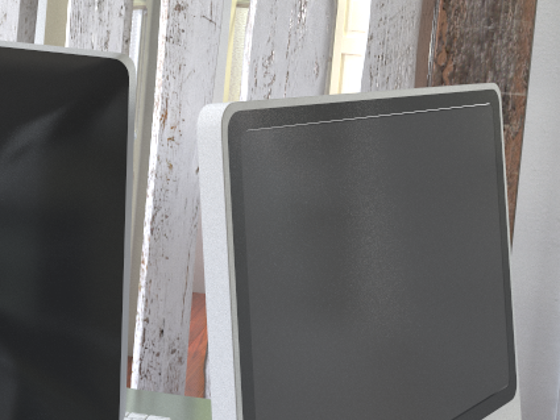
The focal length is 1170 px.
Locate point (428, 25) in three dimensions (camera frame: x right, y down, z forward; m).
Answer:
(0.29, -0.36, 2.23)

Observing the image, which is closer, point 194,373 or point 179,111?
point 179,111

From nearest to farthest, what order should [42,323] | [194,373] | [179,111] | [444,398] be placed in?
[444,398] < [42,323] < [179,111] < [194,373]

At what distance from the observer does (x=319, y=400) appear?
0.94m

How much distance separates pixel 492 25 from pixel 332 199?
1298mm

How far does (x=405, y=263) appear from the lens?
105 cm

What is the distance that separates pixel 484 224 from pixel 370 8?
1.12 meters

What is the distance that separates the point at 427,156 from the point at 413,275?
112mm

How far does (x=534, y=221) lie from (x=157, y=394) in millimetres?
897

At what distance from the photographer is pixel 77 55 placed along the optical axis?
115 centimetres

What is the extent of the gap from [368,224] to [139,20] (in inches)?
110

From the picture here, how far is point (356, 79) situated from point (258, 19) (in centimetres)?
351

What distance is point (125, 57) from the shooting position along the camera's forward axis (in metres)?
1.16

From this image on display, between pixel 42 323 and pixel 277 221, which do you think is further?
pixel 42 323

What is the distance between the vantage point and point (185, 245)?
238 centimetres

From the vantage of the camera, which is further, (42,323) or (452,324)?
(42,323)

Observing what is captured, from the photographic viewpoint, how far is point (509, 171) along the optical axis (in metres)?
2.20

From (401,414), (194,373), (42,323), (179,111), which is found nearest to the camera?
(401,414)

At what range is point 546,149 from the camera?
218cm

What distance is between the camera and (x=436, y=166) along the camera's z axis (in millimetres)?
1100

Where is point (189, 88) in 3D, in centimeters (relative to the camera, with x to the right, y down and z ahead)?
(-18, -24, 232)

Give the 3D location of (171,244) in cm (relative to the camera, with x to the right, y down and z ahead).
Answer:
(-22, 7, 239)

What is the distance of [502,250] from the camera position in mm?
1222
